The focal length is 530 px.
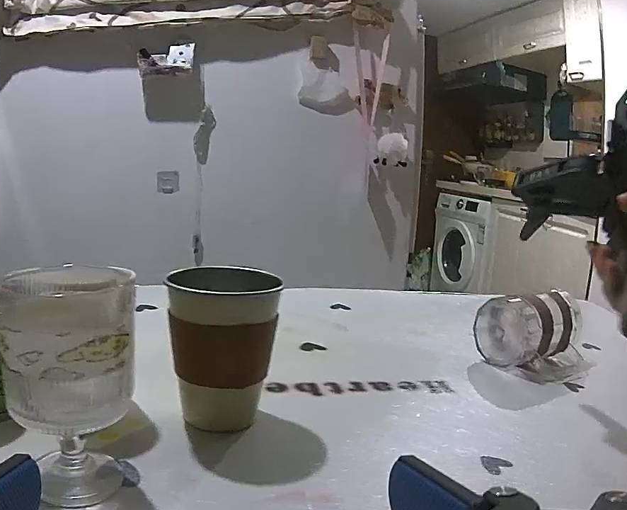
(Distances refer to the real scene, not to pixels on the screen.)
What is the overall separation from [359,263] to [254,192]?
35.1 cm

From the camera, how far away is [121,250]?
1319mm

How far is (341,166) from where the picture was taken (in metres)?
1.41

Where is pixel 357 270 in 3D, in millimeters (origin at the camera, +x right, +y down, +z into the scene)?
(122, 41, 1471)

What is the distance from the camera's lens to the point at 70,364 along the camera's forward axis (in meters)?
0.23

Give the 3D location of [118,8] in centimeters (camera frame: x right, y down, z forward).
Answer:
(-45.6, -64.3, 116.8)

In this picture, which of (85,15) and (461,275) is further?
(461,275)

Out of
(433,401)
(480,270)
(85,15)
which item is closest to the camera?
(433,401)

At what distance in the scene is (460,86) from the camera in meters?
3.43

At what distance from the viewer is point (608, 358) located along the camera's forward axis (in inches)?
23.57

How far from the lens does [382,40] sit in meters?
1.36

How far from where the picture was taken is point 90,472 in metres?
0.28

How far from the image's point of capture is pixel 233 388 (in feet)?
1.13

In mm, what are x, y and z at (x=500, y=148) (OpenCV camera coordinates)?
(1379, -799, 3642)

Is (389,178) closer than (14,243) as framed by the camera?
No

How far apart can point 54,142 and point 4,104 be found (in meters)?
0.18

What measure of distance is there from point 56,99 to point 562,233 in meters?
2.18

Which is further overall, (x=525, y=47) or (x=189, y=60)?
(x=525, y=47)

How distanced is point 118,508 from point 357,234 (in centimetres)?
124.0

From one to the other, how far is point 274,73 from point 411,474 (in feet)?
4.34

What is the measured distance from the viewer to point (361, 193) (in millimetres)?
1437

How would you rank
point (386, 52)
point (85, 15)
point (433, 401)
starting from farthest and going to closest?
point (386, 52), point (85, 15), point (433, 401)

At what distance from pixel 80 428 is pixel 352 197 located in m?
1.24
